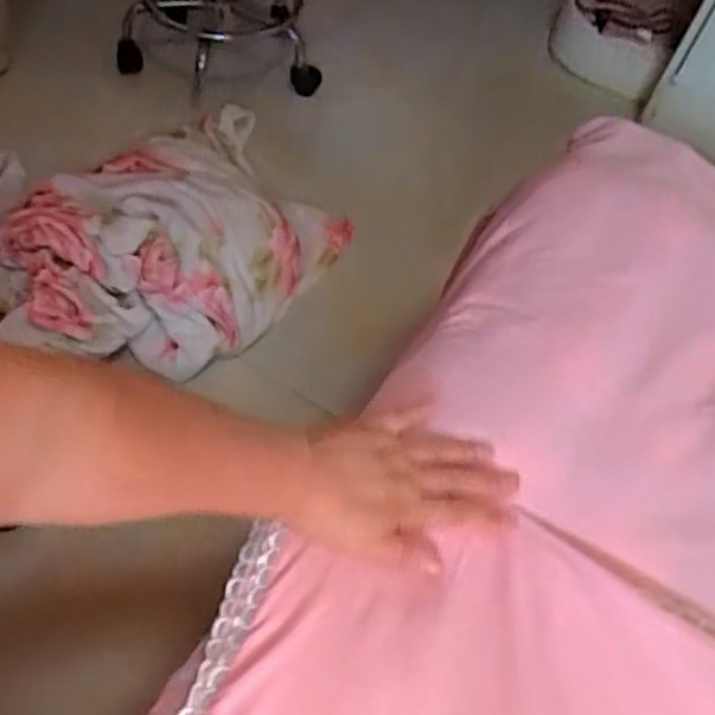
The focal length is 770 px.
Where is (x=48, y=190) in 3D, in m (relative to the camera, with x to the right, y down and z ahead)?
(-0.502, -0.270, 1.181)

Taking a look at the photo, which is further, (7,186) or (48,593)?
(7,186)

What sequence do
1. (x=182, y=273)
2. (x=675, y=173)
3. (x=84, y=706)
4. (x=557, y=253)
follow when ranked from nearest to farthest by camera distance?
(x=557, y=253) → (x=675, y=173) → (x=84, y=706) → (x=182, y=273)

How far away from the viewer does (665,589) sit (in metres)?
0.547

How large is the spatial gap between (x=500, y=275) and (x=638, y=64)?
47.49 inches

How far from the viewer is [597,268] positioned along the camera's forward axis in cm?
71.1

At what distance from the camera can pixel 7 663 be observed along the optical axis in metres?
0.929

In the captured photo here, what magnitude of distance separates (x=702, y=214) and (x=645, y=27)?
40.02 inches

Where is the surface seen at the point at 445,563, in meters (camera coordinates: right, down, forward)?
(0.053, 0.135, 0.520)

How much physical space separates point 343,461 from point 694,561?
25.0 centimetres

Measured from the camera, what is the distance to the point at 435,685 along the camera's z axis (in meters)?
0.467

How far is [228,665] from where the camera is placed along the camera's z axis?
0.448 meters

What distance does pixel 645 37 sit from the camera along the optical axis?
1637 millimetres

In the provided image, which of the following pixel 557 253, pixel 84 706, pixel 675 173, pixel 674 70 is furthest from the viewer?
pixel 674 70

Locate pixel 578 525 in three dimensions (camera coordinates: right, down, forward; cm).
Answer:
(14.6, 11.6, 56.2)

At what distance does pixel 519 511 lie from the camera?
0.560 m

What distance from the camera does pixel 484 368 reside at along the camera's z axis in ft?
2.034

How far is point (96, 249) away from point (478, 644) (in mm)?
861

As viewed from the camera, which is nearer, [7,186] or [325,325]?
[7,186]

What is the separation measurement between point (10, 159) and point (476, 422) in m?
1.082

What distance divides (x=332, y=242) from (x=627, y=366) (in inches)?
30.59

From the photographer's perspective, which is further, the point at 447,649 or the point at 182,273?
the point at 182,273

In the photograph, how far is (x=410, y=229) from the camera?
5.779ft
